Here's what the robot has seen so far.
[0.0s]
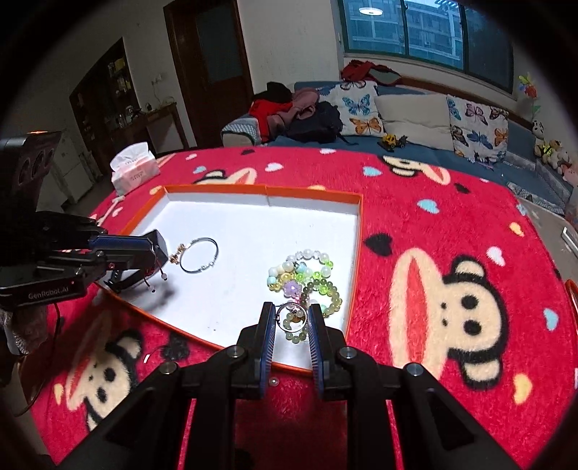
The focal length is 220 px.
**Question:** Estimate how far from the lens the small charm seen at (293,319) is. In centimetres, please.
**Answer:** 17.7

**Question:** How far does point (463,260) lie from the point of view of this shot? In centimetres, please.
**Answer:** 18.7

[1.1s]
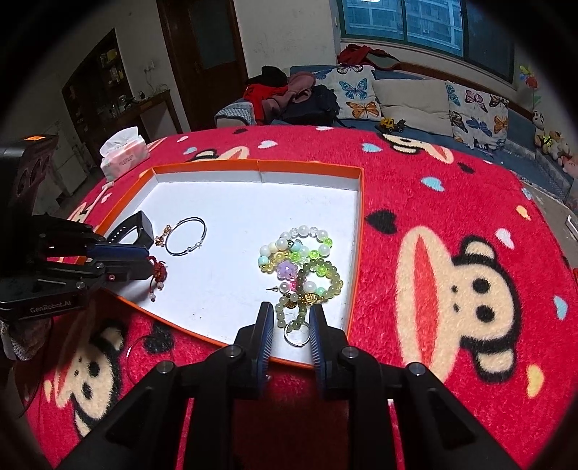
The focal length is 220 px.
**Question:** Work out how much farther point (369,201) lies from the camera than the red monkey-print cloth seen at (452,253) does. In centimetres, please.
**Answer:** 5.5

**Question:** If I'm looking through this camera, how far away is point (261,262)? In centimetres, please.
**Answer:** 17.8

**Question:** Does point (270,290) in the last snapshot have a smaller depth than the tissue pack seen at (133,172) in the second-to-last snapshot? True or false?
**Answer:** true

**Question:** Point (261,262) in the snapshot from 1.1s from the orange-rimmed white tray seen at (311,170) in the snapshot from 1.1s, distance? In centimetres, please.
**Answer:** 11.8

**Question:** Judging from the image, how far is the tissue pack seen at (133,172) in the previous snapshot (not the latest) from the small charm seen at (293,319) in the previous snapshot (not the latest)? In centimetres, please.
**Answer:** 48.3

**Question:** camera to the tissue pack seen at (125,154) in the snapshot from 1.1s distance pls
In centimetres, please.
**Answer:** 35.6

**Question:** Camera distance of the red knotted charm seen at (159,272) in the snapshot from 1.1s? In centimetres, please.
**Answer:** 18.3

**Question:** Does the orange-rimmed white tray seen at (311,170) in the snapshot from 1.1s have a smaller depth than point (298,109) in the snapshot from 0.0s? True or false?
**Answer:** true

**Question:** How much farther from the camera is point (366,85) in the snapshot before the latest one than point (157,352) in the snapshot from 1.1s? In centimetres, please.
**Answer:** 108.1

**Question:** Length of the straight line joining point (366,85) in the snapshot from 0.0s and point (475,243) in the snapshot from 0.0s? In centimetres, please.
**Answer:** 161.0

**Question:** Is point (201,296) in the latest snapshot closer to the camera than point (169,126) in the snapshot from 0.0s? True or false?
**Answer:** true

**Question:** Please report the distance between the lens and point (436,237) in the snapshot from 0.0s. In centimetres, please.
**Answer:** 21.5

